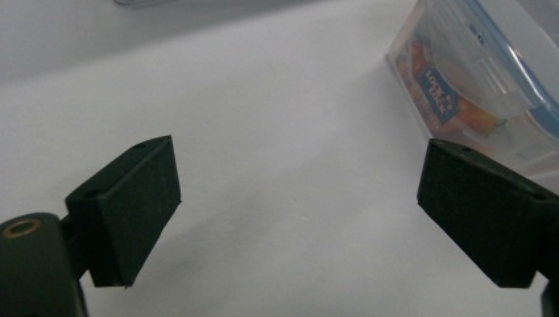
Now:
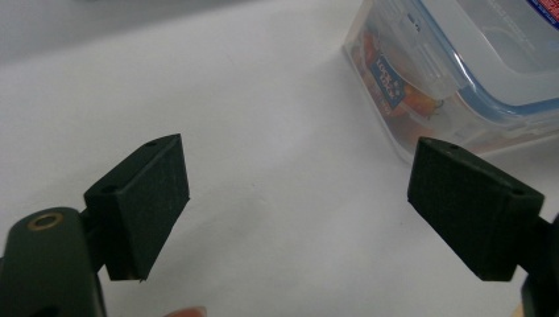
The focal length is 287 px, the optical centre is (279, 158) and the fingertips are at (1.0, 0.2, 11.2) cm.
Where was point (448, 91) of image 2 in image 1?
[516, 110]
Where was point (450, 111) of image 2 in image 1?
[514, 130]
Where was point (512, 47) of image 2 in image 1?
out of view
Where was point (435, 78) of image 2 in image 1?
[500, 95]
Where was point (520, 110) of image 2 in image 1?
out of view
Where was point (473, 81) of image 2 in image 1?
[548, 100]
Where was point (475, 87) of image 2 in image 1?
[549, 107]
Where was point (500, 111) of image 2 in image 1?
out of view
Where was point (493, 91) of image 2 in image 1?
out of view
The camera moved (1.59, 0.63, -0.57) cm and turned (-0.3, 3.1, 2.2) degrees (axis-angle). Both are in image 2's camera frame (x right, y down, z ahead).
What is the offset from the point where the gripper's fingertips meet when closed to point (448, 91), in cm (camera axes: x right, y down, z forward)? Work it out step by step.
Same point in image 1: (516, 110)
Lens distortion: small
Corrected for the turn = (516, 110) rotated by (0.3, -3.1, -2.2) degrees = (489, 102)
Shift in x = 489 - 448 = 41 px
Pixels from centre = 489 - 279 = 210 px
Depth = (focal length · move right - pixels from centre · move ahead) / shift = (287 · 1.59 - 210 · (-0.57)) / 41 = (456.33 - (-119.7)) / 41 = 576.03 / 41 = 14.0 cm
Right of the camera = (x - centre x) · depth / focal length = (448 - 279) · 14.0 / 287 = 8.2 cm
Down from the camera = (y - centre y) · depth / focal length = (91 - 158) · 14.0 / 287 = -3.3 cm
From the fingertips = (right, down, depth) - fingertips = (8.2, -3.3, 14.0) - (1.0, 0.2, 11.2) = (7.2, -3.5, 2.8) cm
Between the fingers? no
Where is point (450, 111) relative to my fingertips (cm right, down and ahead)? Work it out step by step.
Same point in image 1: (514, 130)
Lens distortion: small
Corrected for the turn = (514, 130) rotated by (0.3, -3.1, -2.2) degrees = (488, 121)
Shift in x = 488 - 450 = 38 px
Pixels from centre = 488 - 279 = 209 px
Depth = (focal length · move right - pixels from centre · move ahead) / shift = (287 · 1.59 - 209 · (-0.57)) / 38 = (456.33 - (-119.13)) / 38 = 575.46 / 38 = 15.1 cm
Right of the camera = (x - centre x) · depth / focal length = (450 - 279) · 15.1 / 287 = 9.0 cm
Down from the camera = (y - centre y) · depth / focal length = (111 - 158) · 15.1 / 287 = -2.5 cm
From the fingertips = (right, down, depth) - fingertips = (9.0, -2.5, 15.1) - (1.0, 0.2, 11.2) = (8.0, -2.7, 3.9) cm
Between the fingers? no
